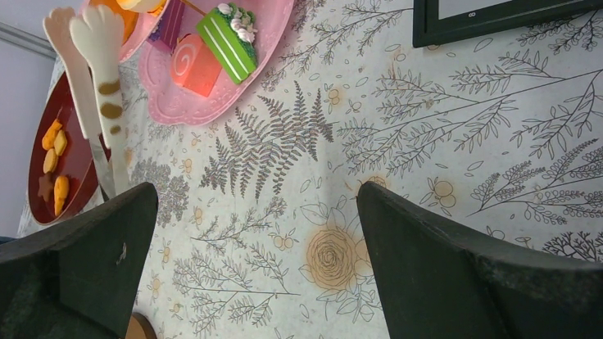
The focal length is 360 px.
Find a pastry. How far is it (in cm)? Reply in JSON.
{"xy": [228, 31], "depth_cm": 33.0}
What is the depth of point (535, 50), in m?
0.197
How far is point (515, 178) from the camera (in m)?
0.189
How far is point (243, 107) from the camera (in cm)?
34.8
